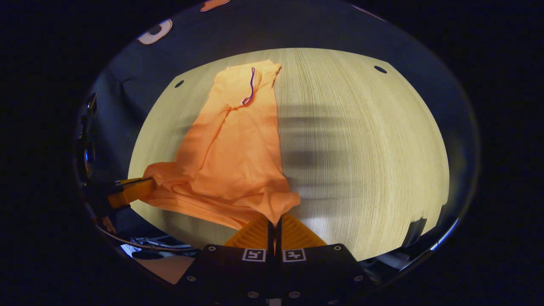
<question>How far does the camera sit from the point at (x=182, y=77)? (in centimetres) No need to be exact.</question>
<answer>Roughly 44 centimetres from the viewpoint.</answer>
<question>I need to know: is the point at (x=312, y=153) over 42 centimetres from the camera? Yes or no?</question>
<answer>No.</answer>
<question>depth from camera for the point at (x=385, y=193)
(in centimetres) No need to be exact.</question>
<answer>16 centimetres or so.</answer>
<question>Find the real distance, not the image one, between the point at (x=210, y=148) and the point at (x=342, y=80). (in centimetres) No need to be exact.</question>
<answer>36 centimetres</answer>
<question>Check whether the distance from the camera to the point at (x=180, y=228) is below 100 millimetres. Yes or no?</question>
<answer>No.</answer>
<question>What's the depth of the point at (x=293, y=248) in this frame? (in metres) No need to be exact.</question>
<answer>Roughly 0.08 metres.</answer>
